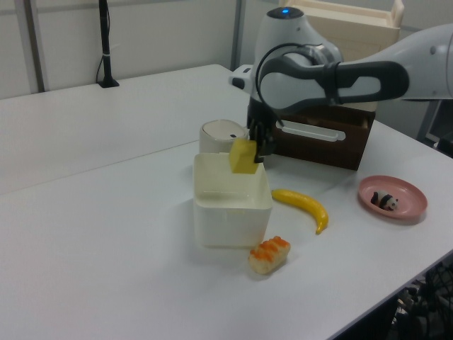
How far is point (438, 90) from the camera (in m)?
0.631
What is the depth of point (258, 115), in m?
0.930
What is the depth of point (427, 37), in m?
0.625
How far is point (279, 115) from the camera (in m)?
0.945
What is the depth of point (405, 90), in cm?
64.0
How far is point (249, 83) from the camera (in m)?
0.893
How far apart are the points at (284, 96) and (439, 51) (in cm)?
24.3
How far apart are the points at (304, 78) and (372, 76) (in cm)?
11.0
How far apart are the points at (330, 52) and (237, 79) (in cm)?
20.9
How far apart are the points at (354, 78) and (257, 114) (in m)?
0.299
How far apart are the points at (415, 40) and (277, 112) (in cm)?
34.6
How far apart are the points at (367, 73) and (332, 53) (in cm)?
15.3
